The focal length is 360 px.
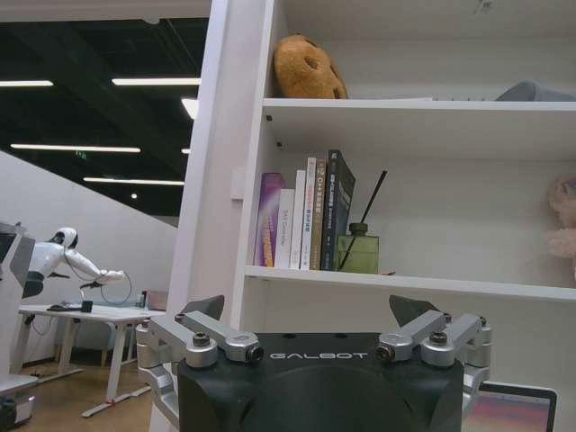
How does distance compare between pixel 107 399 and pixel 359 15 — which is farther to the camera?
pixel 107 399

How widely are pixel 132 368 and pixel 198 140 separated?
391.7cm

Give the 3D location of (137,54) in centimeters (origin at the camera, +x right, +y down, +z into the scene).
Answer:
(-199.7, -222.5, 468.2)

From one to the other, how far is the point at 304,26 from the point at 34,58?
525.2cm

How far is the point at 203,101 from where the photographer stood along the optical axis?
1029mm

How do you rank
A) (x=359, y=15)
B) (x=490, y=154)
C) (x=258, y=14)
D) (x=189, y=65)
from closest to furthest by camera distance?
(x=490, y=154)
(x=359, y=15)
(x=258, y=14)
(x=189, y=65)

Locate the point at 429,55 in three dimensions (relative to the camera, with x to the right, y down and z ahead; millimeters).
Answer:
(388, -454, 958)

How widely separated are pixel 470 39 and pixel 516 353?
2.643 ft

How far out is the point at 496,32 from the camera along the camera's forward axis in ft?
3.02

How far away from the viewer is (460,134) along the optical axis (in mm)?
766

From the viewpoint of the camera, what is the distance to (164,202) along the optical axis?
6.59 metres

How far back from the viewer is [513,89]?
28.75 inches

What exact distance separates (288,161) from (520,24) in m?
0.68

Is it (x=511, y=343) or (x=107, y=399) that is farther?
(x=107, y=399)

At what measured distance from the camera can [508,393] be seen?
1.522 ft

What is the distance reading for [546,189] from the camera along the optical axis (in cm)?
84.8

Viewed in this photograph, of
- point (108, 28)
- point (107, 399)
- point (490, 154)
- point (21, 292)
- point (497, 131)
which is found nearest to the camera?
point (497, 131)

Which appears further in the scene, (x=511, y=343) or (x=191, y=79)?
(x=191, y=79)

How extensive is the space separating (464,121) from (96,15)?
57.09 inches

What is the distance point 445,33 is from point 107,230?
4.85 m

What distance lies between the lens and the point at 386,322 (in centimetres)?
83.7

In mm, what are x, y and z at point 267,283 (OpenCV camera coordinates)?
(-49, 153, 871)

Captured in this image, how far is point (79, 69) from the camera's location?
14.111 feet
